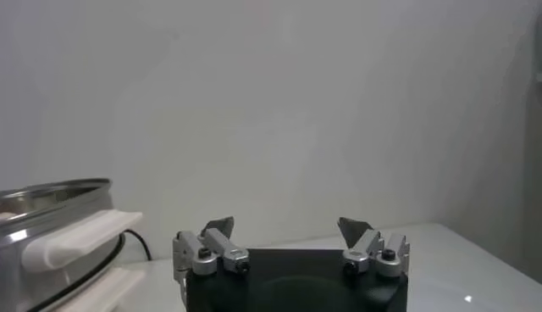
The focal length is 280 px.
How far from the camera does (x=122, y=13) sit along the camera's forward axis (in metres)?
0.539

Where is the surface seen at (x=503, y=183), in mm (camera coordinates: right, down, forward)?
(514, 59, 616)

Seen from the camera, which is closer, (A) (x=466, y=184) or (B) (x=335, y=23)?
(B) (x=335, y=23)

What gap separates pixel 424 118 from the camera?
586mm

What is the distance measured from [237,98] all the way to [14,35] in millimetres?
456

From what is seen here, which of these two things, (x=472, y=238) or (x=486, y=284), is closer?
(x=486, y=284)

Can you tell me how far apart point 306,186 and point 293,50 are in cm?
28.1

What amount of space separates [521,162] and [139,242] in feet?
2.829

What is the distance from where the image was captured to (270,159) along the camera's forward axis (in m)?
0.587

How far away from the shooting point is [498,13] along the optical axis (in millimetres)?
556

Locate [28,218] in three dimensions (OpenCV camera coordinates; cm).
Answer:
(-17.7, 4.4, 19.8)

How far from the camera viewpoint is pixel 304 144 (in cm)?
58.5

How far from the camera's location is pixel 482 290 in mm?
382

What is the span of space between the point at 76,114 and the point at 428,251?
0.749 m

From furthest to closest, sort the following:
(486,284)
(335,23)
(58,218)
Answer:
(335,23) > (486,284) > (58,218)

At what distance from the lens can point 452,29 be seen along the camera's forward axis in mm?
558

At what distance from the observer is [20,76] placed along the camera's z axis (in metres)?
0.569
